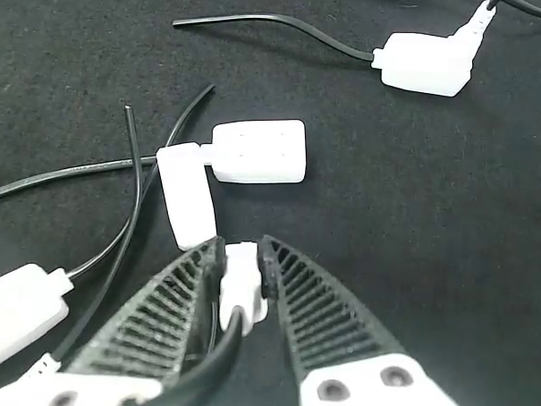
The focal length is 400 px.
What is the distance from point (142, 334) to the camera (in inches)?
3.70

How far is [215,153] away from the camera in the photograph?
0.209 m

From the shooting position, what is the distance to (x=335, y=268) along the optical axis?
214mm

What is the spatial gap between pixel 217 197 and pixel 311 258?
6.0 cm

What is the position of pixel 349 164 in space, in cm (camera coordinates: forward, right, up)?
(23.3, 4.5, 2.2)

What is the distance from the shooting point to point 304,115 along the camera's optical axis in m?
0.239

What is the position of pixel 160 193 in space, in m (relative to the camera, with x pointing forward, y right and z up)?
(0.217, -0.059, 0.005)

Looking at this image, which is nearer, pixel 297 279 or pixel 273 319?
pixel 297 279

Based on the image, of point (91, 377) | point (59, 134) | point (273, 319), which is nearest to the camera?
point (91, 377)

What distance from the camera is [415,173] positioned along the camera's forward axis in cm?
23.5

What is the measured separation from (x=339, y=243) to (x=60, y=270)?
0.453ft

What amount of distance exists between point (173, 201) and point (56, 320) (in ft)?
0.243

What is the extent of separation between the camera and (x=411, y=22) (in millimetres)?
268

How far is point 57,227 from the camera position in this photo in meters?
0.207

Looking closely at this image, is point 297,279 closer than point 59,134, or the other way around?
point 297,279

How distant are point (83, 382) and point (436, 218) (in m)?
0.199

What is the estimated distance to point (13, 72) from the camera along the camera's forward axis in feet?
0.755

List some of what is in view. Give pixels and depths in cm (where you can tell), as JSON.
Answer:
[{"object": "white block", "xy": [257, 151], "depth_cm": 20.7}, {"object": "white plug", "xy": [240, 285]}]
